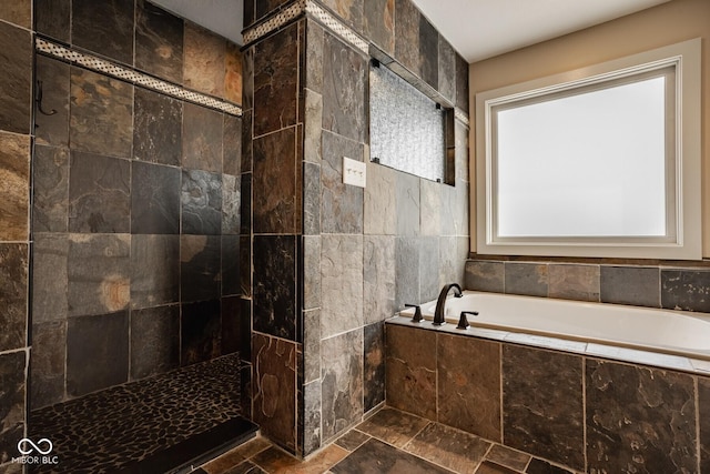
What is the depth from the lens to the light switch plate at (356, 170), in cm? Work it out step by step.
Edges: (354, 159), (354, 186)
Actual span parallel to the image plane ≈ 13.9 cm
Span in pixels = 186 − 159 = 27 px
Focal length ≈ 340 px
Distance from the camera = focal length × actual span / span in pixels = 340 × 13.9 / 27 = 175.0 cm
